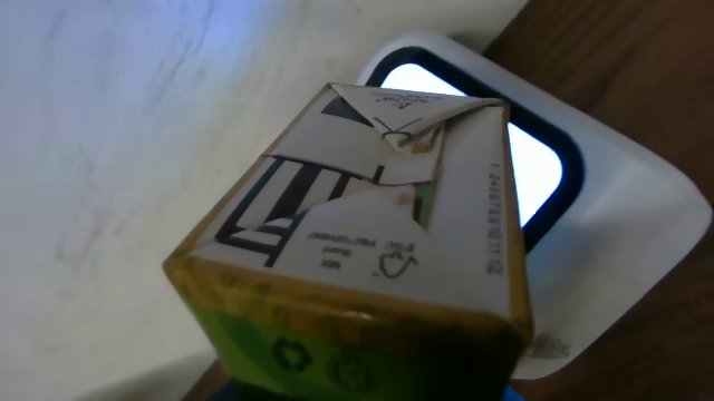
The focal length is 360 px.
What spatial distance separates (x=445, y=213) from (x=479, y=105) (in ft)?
0.151

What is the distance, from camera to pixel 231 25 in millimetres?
155

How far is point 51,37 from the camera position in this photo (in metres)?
0.135

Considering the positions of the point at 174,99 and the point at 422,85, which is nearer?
the point at 422,85

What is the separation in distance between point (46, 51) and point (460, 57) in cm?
15.7

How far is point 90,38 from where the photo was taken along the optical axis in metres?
0.140

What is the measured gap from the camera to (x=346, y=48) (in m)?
0.184

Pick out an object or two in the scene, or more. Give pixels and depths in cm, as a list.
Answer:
- white scanner (625,212): 10.4 cm
- small carton (368,245): 5.5 cm

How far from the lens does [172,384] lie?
372 mm

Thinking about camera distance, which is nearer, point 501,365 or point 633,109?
point 501,365

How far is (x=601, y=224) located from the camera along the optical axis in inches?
4.20

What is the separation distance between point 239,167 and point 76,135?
0.250 ft

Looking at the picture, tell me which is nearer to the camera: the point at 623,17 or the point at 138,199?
the point at 623,17

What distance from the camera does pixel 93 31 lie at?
0.139 metres

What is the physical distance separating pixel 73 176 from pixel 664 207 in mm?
240

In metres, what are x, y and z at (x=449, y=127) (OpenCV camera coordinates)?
(0.021, -0.017, 0.085)

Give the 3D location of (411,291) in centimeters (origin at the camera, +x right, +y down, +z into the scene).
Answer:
(0.7, 1.2, 4.8)

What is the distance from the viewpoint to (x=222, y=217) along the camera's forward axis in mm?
63
